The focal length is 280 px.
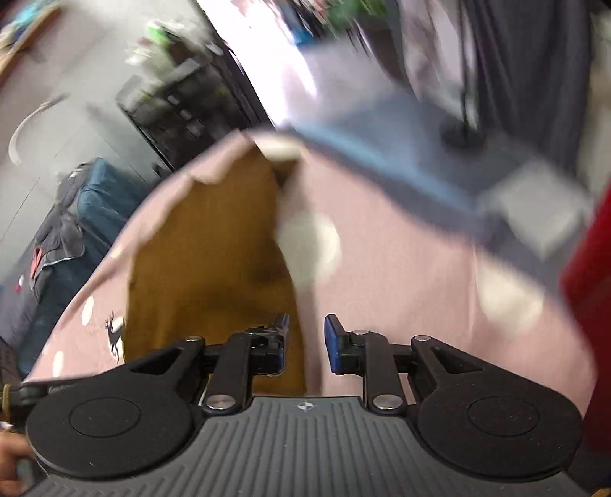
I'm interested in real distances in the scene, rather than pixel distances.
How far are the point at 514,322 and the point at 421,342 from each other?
0.510 feet

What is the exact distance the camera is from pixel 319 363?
0.209 m

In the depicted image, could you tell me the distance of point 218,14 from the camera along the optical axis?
296.4cm

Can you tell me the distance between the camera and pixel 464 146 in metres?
1.143

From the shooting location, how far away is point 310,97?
2.069 meters

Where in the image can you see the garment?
[206,260]

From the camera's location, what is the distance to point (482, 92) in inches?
32.72

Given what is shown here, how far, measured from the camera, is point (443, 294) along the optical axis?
0.205m

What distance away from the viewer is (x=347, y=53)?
7.966 ft

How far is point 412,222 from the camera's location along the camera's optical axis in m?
0.244

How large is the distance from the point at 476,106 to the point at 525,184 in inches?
15.46

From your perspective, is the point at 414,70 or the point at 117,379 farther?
the point at 414,70

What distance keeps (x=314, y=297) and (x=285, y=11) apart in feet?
13.636

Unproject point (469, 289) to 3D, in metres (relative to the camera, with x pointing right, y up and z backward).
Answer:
(0.127, -0.031, -0.199)

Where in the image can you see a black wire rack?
[183,111]

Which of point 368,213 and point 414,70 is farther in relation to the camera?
point 414,70

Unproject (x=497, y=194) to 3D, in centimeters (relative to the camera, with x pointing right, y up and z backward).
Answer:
(77.2, 23.2, -96.8)

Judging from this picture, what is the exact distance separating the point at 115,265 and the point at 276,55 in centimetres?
368.5

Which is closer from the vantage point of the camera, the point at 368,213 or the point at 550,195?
the point at 368,213
